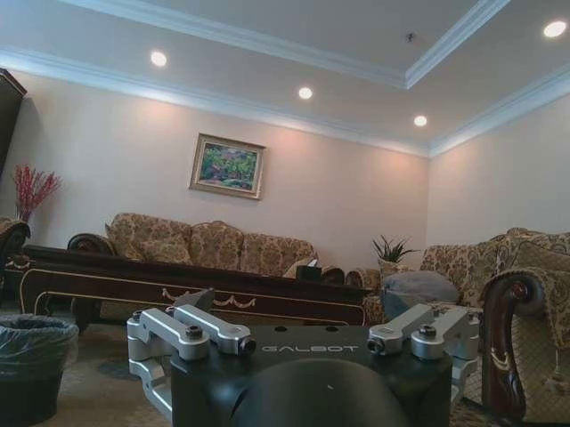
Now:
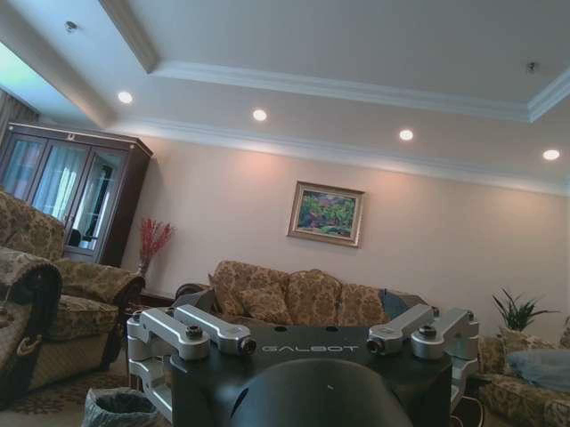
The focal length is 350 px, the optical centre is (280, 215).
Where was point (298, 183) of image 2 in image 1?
[200, 135]
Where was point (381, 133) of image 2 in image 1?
[282, 89]
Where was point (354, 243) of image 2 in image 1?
[256, 195]
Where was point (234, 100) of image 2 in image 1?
[129, 38]
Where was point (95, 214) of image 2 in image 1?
out of view
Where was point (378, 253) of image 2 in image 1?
[277, 205]
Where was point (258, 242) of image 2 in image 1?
[158, 194]
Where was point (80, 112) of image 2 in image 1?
out of view
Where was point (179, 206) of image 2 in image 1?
[64, 155]
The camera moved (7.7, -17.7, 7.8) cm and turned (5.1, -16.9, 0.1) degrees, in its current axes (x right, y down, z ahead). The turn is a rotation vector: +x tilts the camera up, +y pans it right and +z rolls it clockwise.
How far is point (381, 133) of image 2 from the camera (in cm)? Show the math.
Same point in image 1: (282, 89)
Lens distortion: small
Corrected for the turn = (282, 89) rotated by (-5.1, 16.9, -0.1) degrees = (387, 118)
Parallax in y = 118 - 133 = -15 px
Pixels from centre = 118 - 215 = -97 px
Depth = (focal length * move down - pixels from centre * move ahead) / parallax = (350 * (-17.7) - (-97) * 7.8) / (-15) = (-6195 - (-756.6)) / (-15) = -5438.4 / (-15) = 362.6 cm
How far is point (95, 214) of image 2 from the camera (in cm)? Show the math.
Same point in image 1: out of view, so can't triangulate
Depth ≈ 368.8 cm
